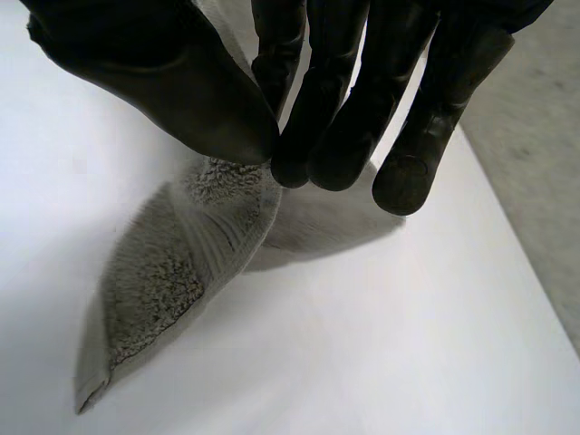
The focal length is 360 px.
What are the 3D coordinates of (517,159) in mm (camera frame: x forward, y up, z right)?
(657, 101, 427)

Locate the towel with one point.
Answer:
(182,263)

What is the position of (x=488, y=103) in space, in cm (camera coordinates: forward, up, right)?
(67.8, 21.2, 38.7)

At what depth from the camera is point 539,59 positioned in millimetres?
611

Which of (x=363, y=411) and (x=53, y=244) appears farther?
(x=363, y=411)

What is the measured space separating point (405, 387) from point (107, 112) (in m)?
0.361

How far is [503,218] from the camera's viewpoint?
66.5cm

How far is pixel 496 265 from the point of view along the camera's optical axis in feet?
1.856

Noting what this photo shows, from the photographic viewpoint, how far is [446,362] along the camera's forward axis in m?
0.393

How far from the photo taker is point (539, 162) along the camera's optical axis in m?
0.631

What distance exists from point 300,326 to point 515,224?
57.0cm

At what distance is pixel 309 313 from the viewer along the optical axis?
1.010ft

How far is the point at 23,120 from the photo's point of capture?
238 millimetres

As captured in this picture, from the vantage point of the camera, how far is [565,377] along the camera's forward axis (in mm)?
564

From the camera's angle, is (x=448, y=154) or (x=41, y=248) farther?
(x=448, y=154)

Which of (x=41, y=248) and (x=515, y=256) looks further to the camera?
(x=515, y=256)

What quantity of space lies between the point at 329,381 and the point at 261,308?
0.085 metres

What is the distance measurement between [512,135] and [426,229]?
13.36 inches
